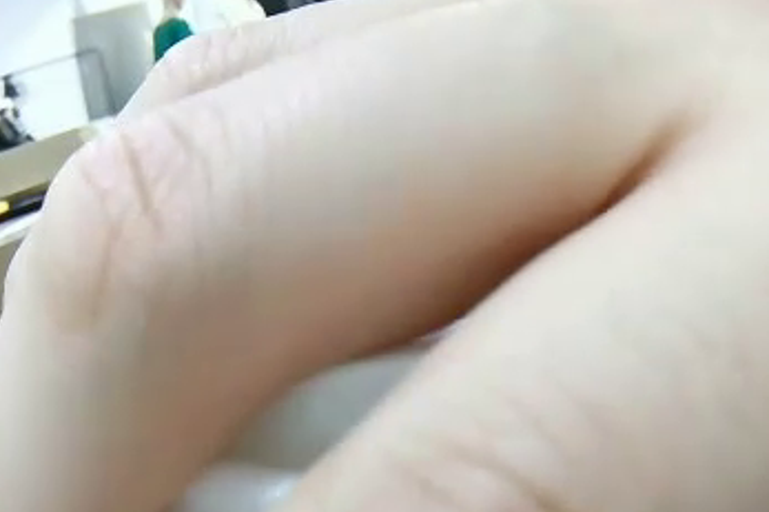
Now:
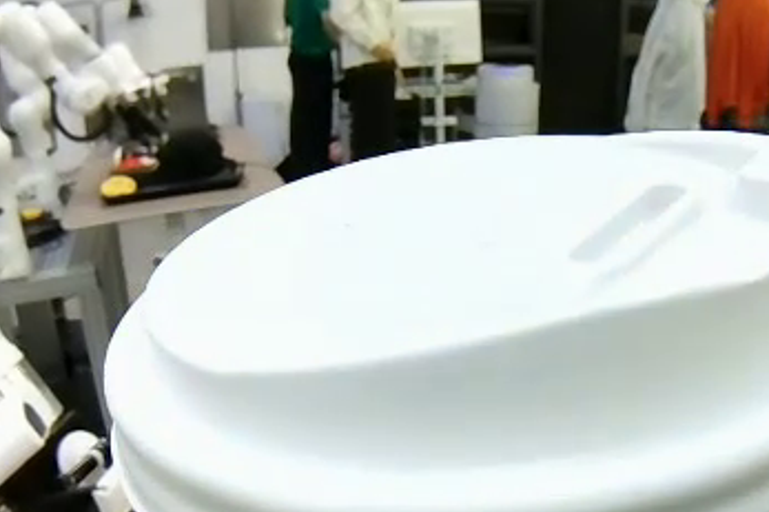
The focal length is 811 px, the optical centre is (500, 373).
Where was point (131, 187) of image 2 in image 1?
[3, 208]
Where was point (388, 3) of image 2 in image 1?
[253, 21]
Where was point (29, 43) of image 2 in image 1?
out of view
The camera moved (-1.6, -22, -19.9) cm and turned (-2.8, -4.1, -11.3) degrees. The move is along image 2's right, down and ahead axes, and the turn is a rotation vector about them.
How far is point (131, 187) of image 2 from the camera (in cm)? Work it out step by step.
Match in image 1: (3, 208)
Lens distortion: too large to triangulate
Depth ≈ 196.6 cm
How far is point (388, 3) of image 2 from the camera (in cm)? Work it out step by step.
Match in image 1: (253, 21)
Lens distortion: too large to triangulate
Depth ≈ 405.6 cm
